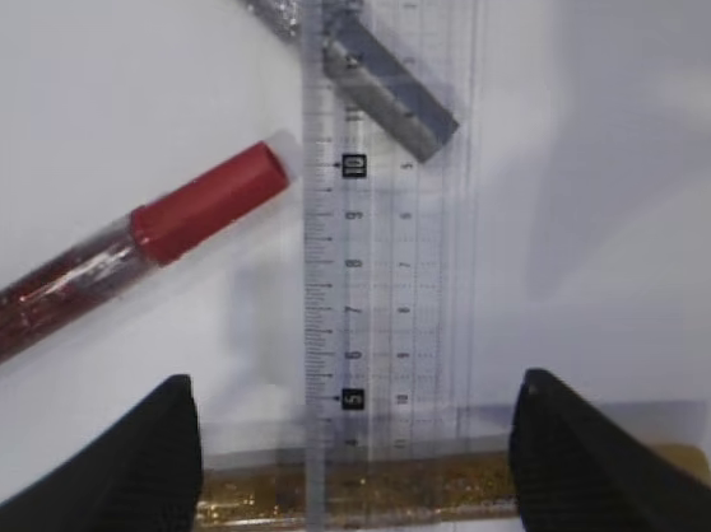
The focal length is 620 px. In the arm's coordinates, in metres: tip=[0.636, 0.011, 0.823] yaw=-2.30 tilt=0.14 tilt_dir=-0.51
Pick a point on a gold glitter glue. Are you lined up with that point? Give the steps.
Gold glitter glue: at (459, 486)
Spot straight below the gripper: (354, 355)
Error right in the image ≈ 0.024 m
Error up in the image ≈ -0.032 m
Image right, in the arm's axes = (cos(yaw), sin(yaw)) = (cos(-2.30), sin(-2.30)) = (-0.666, -0.746)
Image up, in the arm's axes = (-sin(yaw), cos(yaw)) = (0.746, -0.666)
Move = error right · image right + error up · image up = 0.024 · (-0.666, -0.746) + (-0.032) · (0.746, -0.666) = (-0.040, 0.003) m
New position = tip + move = (0.636, 0.011) + (-0.040, 0.003) = (0.596, 0.014) m
Length of the move = √((-0.040)² + 0.003²) = 0.040 m
Lined up (within 0.02 m)? 0.040 ≥ 0.02, so no
